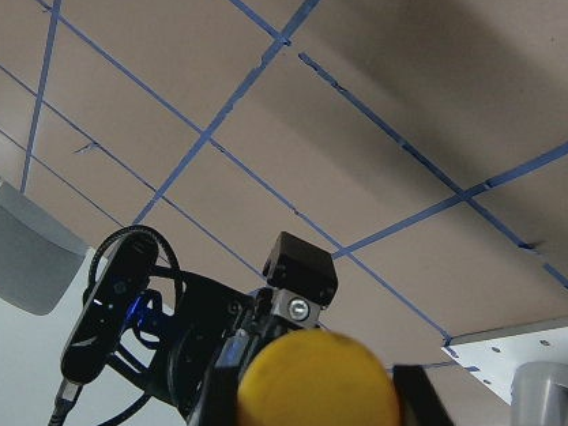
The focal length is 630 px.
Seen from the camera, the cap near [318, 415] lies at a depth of 14.3 centimeters.
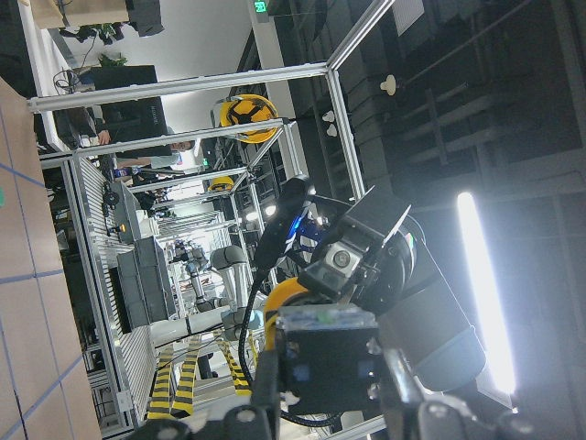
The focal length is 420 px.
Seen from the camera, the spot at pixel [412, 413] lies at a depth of 10.8 centimeters.
